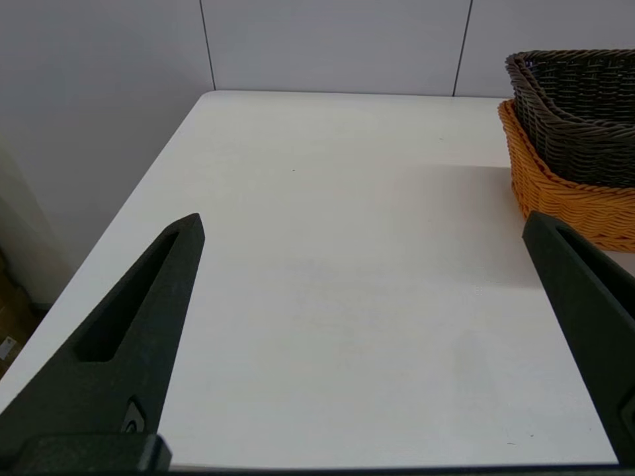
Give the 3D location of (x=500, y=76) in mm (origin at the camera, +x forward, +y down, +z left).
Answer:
(670, -259, -294)

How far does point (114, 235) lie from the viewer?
433 mm

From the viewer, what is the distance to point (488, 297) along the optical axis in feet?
1.205

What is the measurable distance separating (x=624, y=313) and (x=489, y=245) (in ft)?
1.180

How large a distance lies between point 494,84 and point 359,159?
12.13 inches

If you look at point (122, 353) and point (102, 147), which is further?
point (102, 147)

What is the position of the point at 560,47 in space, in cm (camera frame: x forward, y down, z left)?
(63.2, -29.1, -37.2)

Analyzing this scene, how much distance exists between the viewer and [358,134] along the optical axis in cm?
59.8

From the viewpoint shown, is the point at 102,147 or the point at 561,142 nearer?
the point at 561,142

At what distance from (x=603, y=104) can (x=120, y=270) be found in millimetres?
536

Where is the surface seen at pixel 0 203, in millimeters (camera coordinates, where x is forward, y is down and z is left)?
(946, -73, 681)

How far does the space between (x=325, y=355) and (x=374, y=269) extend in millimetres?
105

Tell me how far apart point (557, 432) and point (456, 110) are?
0.512 metres

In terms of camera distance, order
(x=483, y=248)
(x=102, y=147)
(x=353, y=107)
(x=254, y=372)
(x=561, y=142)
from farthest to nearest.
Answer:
1. (x=102, y=147)
2. (x=353, y=107)
3. (x=483, y=248)
4. (x=561, y=142)
5. (x=254, y=372)

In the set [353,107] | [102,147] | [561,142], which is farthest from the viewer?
[102,147]

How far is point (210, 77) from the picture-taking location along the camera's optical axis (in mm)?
707

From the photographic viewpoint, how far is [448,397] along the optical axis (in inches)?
11.67

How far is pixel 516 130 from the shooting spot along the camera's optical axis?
41.7 cm

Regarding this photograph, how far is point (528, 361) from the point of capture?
12.51 inches

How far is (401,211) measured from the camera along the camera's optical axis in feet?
1.521

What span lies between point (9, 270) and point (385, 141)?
103.4 cm

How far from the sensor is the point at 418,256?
0.411 m

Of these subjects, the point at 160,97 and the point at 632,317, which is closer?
the point at 632,317
